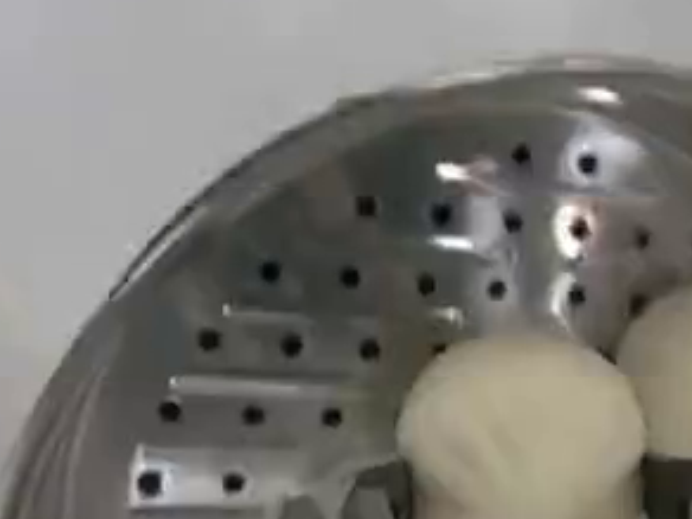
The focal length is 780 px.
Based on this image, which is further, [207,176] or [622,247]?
[207,176]

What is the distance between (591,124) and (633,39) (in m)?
0.187

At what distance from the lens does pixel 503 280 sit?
0.826 feet

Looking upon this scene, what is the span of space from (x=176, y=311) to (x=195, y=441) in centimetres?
4.1

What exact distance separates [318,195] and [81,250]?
0.179 meters

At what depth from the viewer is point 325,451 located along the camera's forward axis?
252mm

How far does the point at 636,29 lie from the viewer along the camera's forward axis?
1.310 feet

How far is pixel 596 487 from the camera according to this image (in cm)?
17.3

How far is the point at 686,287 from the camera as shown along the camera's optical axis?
9.99 inches

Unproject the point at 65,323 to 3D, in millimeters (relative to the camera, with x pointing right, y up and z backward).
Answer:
(-126, -30, -383)

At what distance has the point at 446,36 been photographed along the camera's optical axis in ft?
1.279

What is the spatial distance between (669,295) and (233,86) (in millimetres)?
226

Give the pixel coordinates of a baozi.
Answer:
(520, 434)

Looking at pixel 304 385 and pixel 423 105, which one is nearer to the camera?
pixel 423 105

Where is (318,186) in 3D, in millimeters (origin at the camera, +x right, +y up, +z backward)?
(-7, 22, -241)

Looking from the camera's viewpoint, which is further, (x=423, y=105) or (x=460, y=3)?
(x=460, y=3)

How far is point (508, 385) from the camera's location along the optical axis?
18.6 cm

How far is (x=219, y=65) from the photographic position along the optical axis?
1.244 ft
